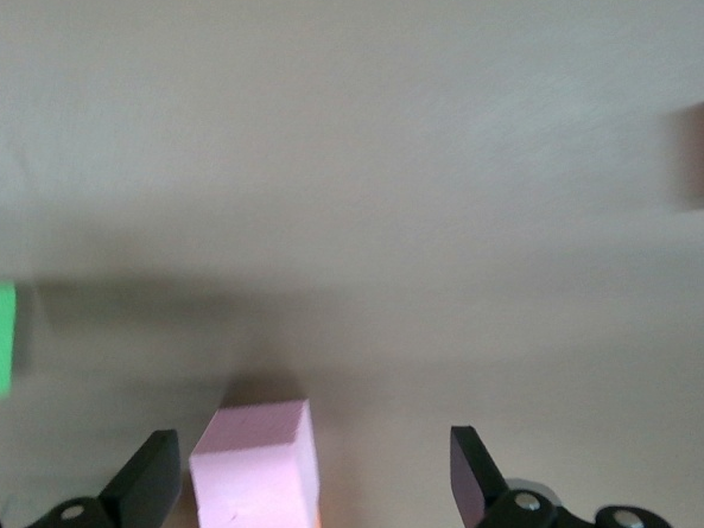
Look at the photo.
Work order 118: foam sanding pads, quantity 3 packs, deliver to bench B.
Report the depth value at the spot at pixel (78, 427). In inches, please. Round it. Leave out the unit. 12
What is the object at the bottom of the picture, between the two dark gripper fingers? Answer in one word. Block
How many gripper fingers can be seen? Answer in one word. Two
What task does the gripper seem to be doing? It seems to be reaching to pick up a pink block.
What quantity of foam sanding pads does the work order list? The work order lists 3 packs of foam sanding pads.
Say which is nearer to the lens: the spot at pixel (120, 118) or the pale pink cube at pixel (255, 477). pale pink cube at pixel (255, 477)
